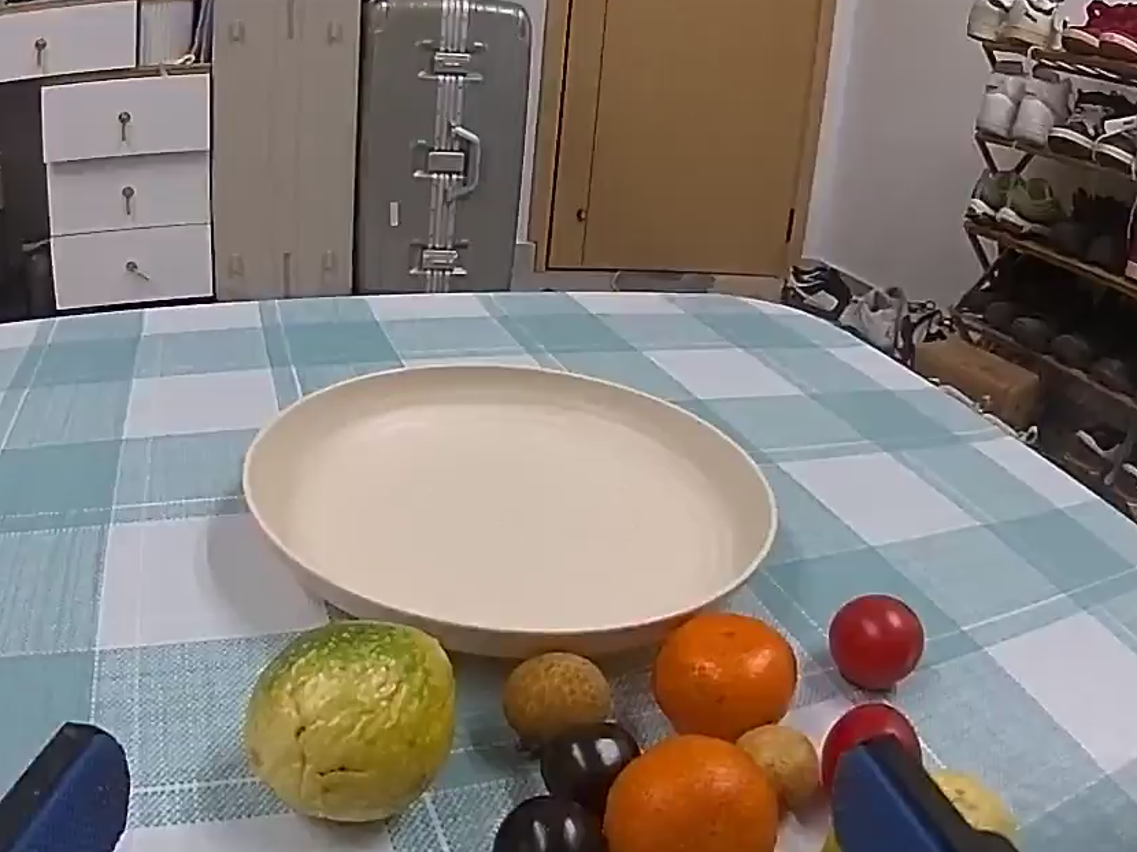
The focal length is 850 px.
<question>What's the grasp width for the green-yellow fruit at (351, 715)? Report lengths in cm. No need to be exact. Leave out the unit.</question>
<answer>5</answer>
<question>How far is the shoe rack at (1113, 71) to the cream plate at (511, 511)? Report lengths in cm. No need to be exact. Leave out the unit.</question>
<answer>173</answer>
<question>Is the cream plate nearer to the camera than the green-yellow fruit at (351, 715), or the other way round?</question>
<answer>green-yellow fruit</answer>
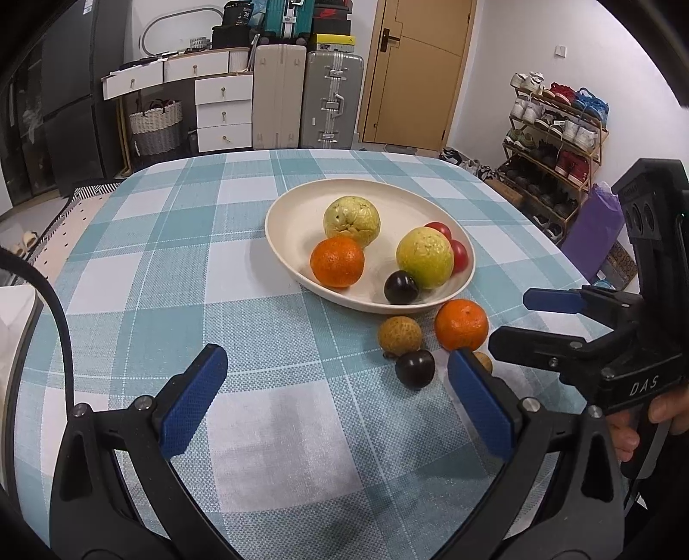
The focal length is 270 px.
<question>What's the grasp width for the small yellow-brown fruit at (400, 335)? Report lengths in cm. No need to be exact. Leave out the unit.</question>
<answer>3</answer>
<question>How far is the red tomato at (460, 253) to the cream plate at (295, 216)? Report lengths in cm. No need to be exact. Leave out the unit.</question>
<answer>17</answer>
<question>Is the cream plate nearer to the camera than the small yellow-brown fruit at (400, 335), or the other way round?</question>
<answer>small yellow-brown fruit</answer>
